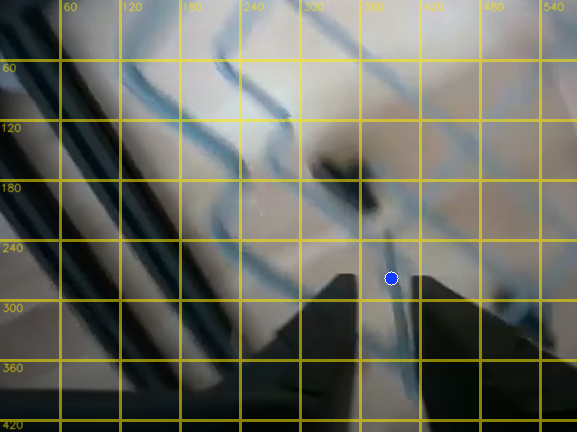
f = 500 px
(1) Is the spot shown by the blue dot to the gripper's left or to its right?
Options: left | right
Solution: right
